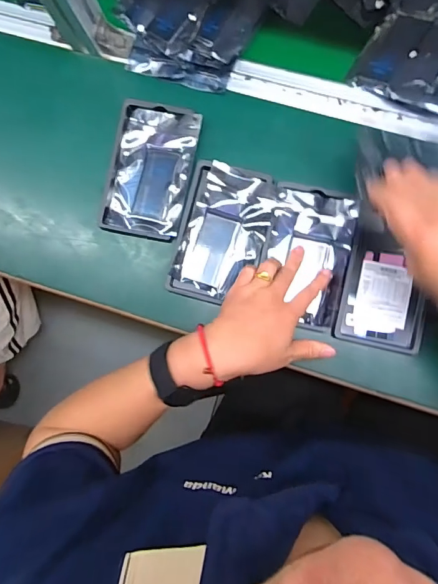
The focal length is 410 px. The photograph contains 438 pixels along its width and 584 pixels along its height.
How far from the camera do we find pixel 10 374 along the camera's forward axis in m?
1.176

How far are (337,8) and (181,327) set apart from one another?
43.0 cm

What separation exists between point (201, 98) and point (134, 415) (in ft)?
1.220

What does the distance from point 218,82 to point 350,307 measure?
31.4cm

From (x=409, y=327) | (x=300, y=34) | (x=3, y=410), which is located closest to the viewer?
(x=409, y=327)

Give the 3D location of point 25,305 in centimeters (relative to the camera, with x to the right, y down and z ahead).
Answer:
(-52.6, 3.6, 111.0)

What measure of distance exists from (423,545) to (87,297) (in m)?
0.416

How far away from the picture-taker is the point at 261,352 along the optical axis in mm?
396

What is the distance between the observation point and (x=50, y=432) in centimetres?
39.9

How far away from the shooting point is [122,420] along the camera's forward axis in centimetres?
41.7

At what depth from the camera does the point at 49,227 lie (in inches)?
19.79

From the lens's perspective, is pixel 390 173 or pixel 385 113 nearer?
pixel 390 173

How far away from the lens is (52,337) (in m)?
1.205

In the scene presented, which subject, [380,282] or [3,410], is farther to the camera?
[3,410]

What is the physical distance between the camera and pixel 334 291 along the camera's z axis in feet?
1.527

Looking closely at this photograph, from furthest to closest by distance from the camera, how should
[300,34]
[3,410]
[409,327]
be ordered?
[3,410] > [300,34] > [409,327]

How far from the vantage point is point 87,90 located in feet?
1.682

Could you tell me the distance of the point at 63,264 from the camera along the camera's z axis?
0.500 metres

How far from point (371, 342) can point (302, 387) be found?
13.0 centimetres

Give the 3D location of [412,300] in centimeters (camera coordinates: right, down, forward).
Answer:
(21.7, 0.9, 45.7)

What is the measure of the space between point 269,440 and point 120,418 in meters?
0.152

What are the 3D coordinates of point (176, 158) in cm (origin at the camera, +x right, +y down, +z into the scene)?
(-5.0, -15.9, 48.4)

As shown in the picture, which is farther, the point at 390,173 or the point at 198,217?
the point at 198,217
